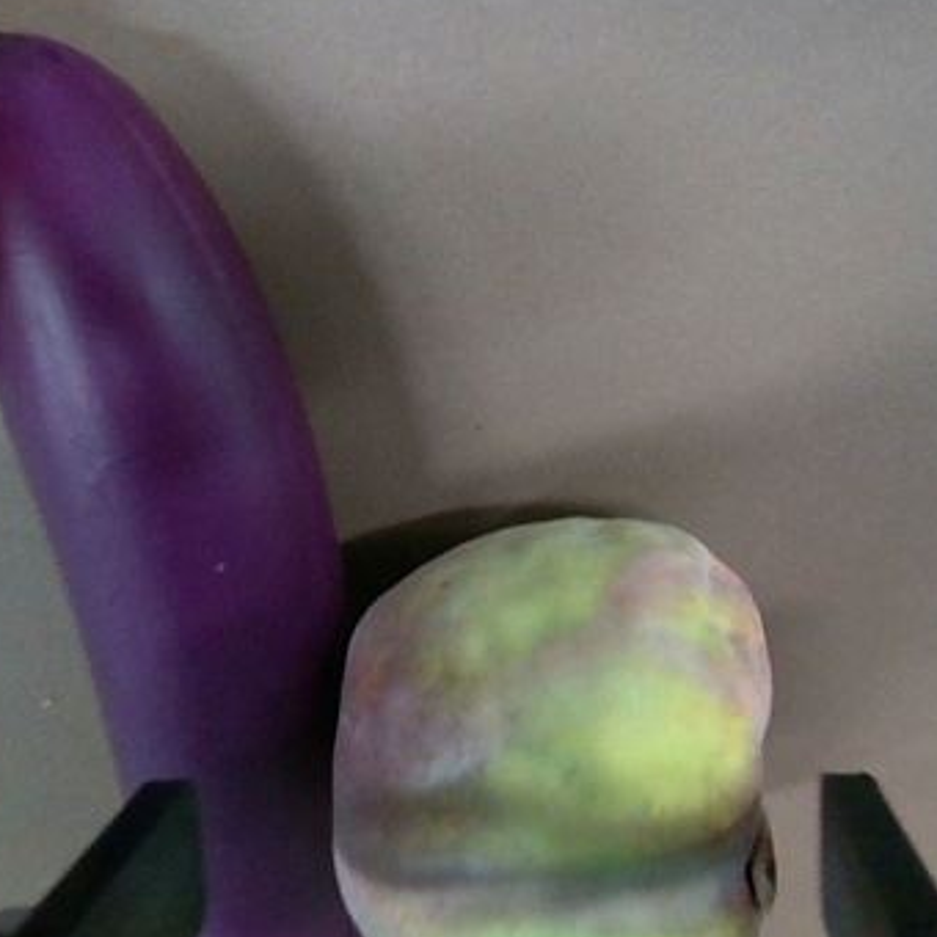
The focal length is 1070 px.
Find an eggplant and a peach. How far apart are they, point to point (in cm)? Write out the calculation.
Eggplant: pixel (150, 522), depth ≈ 14.7 cm
Peach: pixel (555, 781), depth ≈ 13.9 cm
Difference in the image plane ≈ 6.5 cm
Depth difference = 14.7 − 13.9 = 0.8 cm
Straight-line distance = √(difference in the image plane² + depth difference²) = √(6.5² + 0.8²) = 6.5 cm
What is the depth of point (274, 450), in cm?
15.4
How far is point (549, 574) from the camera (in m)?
0.16
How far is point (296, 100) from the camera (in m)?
0.16
